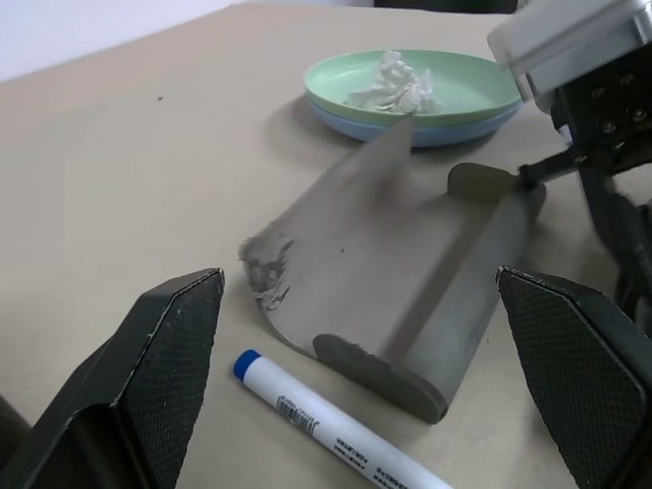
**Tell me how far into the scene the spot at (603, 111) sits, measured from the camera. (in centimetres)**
It's roughly 15.7 cm from the lens.

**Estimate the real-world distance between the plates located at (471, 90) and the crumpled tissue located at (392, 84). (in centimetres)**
Just about 10.1 cm.

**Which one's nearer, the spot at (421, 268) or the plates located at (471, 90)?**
The spot at (421, 268) is in front.

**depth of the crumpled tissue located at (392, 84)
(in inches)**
It's 12.3 in away.

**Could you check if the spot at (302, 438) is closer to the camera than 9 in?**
yes

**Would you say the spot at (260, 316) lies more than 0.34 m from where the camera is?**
no

